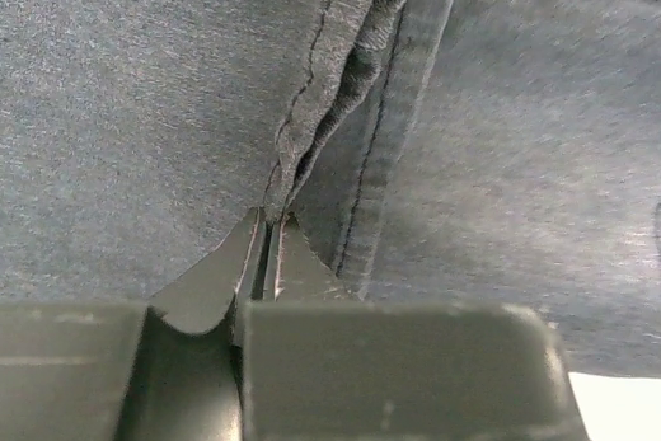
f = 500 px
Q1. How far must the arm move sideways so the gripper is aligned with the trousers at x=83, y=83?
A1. 7.1 cm to the left

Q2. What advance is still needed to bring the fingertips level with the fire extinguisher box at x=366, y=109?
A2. I can't spot any fire extinguisher box.

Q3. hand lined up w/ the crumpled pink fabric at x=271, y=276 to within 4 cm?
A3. I can't see the crumpled pink fabric here.

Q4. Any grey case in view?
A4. no

